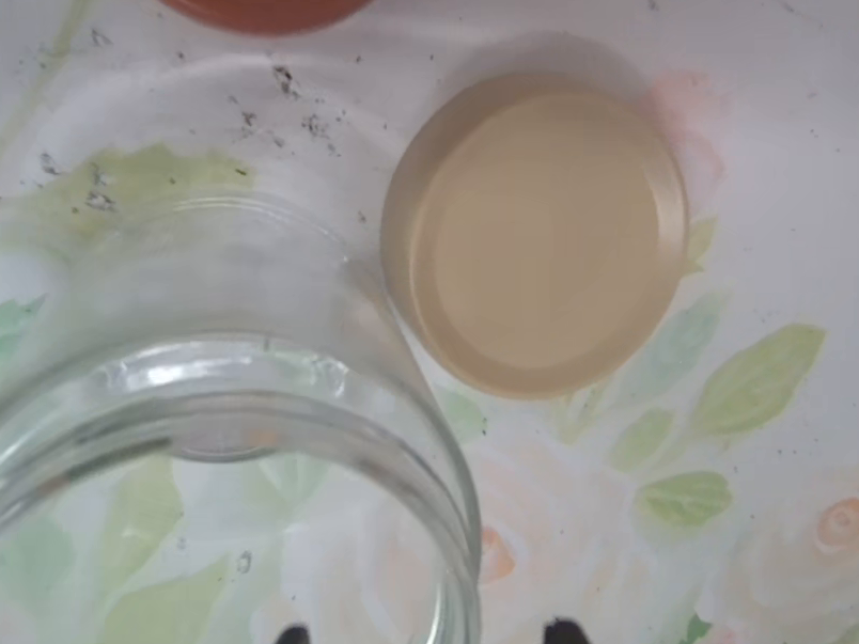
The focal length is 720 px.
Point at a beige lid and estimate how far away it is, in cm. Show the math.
Position in the image: (535, 213)
Edges: (471, 385), (594, 90)
Apparent size = √((594 - 471)² + (385 - 90)²) = 320 px
True size ≈ 8.3 cm
Distance from the camera = focal length · true size / apparent size = 720 · 8.3 / 320 = 18.7 cm
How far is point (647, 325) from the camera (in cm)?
21.3
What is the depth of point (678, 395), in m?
0.24
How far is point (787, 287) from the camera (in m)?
0.24
